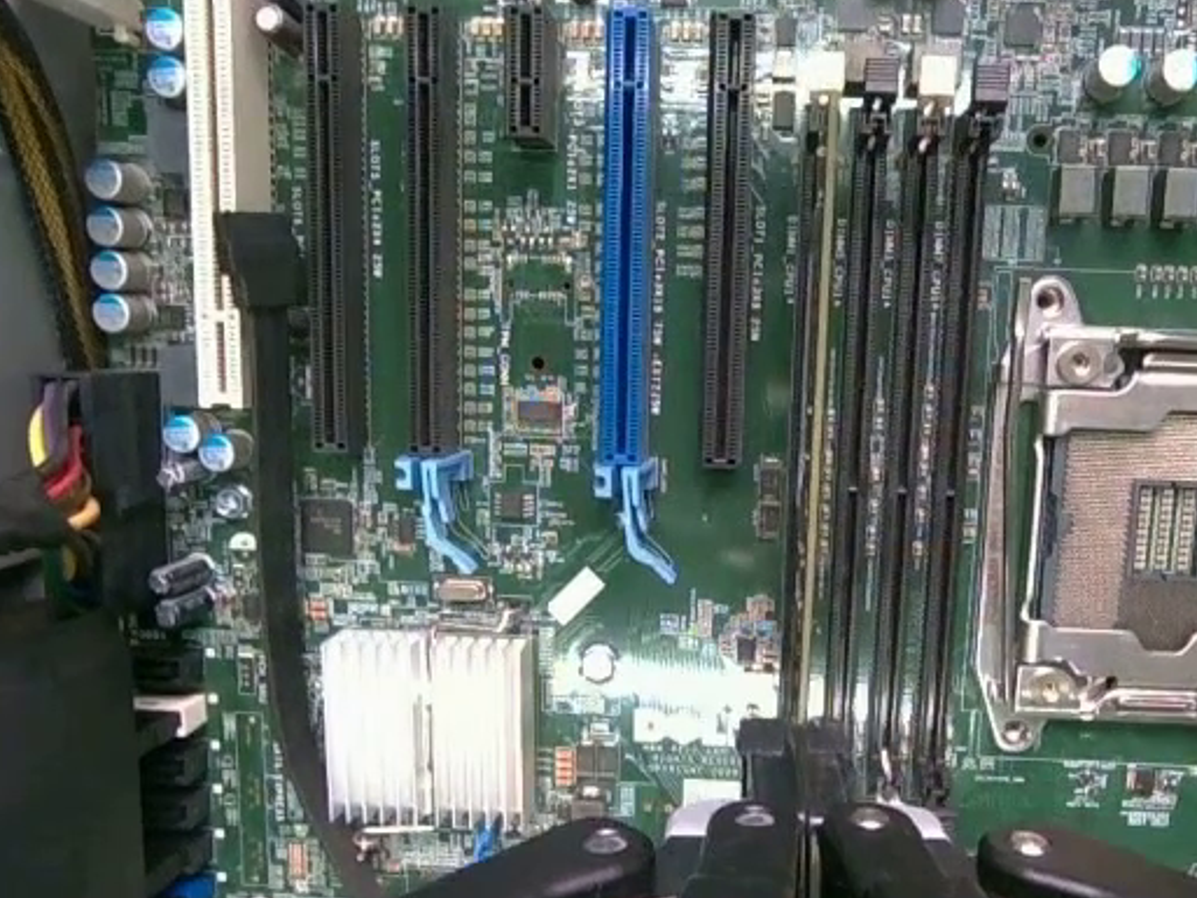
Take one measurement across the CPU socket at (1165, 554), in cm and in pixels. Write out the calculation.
Real size ≈ 8.3 cm
Edges: (1154, 718), (1181, 332)
Size in pixels = √((1181 - 1154)² + (718 - 332)²) = 387 px
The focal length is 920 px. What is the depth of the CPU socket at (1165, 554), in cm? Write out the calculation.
Distance from the camera = focal length · real size / size in pixels = 920 · 8.3 / 387 = 19.7 cm
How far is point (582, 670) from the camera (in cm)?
20.7
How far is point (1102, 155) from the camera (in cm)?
18.8
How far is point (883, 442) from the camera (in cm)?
19.7
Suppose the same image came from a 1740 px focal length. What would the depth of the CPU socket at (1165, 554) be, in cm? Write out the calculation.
Distance from the camera = focal length · real size / size in pixels = 1740 · 8.3 / 387 = 37.3 cm
